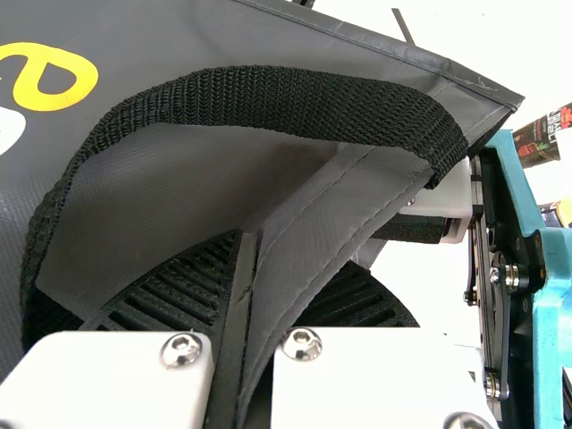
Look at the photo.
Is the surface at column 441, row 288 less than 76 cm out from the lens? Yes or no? yes
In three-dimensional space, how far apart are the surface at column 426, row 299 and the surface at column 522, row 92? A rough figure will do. 47 cm
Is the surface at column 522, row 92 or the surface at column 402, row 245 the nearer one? the surface at column 402, row 245
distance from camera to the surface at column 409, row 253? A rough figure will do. 44 cm
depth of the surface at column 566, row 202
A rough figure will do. 51 cm
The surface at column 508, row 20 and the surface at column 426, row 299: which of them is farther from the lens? the surface at column 508, row 20
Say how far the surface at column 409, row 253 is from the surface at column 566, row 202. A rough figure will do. 27 cm
